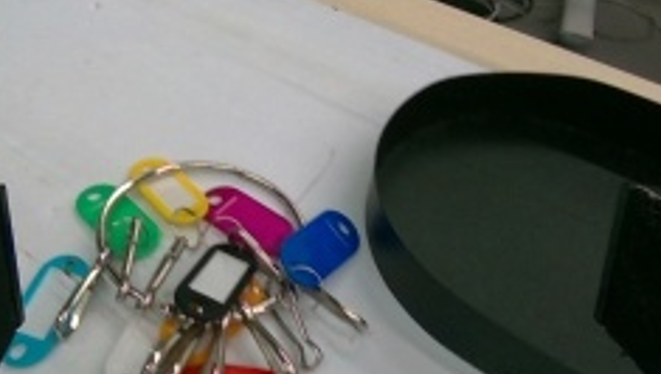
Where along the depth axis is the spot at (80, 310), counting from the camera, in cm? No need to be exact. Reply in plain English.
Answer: Measured from the camera, the spot at (80, 310) is 22cm away.
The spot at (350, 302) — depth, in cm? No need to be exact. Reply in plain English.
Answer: Along the camera's viewing axis, the spot at (350, 302) is 25cm out.
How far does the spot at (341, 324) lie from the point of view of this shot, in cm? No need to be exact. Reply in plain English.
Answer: The spot at (341, 324) sits 24cm from the camera.
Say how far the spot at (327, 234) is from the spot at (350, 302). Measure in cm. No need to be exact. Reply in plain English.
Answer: The real-world distance between the spot at (327, 234) and the spot at (350, 302) is approximately 3cm.
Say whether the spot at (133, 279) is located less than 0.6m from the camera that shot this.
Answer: Yes.
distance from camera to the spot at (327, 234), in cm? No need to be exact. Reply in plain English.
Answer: The camera sees the spot at (327, 234) at a depth of 25cm.
